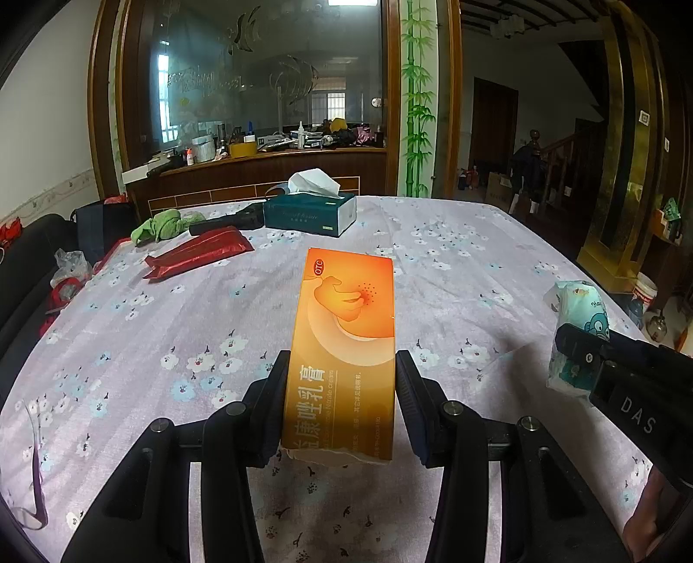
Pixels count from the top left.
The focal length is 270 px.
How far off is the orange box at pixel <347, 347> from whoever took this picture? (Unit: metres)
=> 0.112 m
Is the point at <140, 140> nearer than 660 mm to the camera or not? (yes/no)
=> no
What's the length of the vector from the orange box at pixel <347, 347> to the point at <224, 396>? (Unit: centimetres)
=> 13.3 cm
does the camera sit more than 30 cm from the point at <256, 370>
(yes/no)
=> no
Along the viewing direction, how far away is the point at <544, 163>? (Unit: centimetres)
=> 213.2 cm
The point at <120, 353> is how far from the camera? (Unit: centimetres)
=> 20.4 cm
